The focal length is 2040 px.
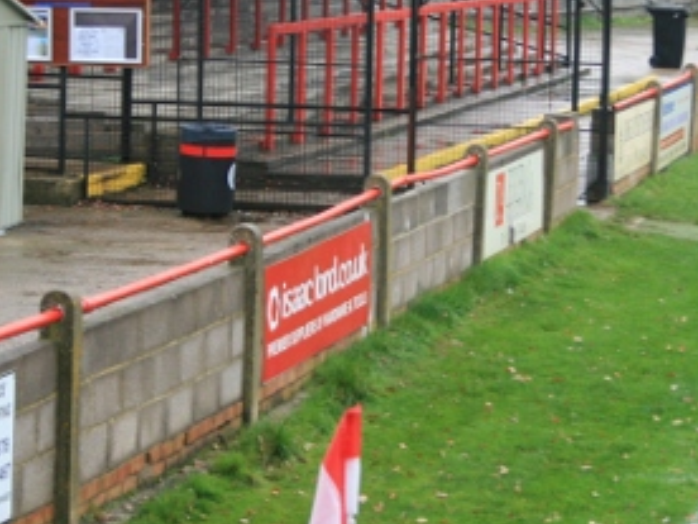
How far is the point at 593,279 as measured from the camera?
732 inches

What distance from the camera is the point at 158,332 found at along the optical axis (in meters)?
11.1

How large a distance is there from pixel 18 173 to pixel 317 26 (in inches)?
182

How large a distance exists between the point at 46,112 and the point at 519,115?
7.09 metres

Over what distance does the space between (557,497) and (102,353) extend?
2826 millimetres

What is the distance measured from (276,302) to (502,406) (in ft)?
6.27

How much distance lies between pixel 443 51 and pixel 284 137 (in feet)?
18.0

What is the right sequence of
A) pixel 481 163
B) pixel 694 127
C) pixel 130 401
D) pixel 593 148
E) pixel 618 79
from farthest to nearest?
pixel 618 79, pixel 694 127, pixel 593 148, pixel 481 163, pixel 130 401

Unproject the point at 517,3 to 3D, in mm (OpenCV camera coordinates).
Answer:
(2684, -4120, 32391)

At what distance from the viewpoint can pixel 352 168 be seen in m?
20.5

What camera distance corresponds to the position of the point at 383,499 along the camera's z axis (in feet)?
37.5

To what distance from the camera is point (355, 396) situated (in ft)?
44.2

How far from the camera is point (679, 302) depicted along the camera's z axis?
1786cm

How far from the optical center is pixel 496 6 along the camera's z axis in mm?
28663

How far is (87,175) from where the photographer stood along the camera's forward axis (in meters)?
20.2

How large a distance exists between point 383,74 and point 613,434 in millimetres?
12778

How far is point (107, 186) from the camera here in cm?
2036

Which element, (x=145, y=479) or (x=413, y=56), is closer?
(x=145, y=479)

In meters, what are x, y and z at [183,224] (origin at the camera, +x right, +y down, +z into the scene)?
(-1.55, -0.36, 19.15)

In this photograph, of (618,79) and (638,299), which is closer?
(638,299)

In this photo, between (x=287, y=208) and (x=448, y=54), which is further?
(x=448, y=54)

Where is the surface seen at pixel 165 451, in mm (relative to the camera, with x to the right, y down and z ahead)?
(-1008, 1044, 11337)

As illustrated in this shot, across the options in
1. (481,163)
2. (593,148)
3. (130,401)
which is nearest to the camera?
(130,401)
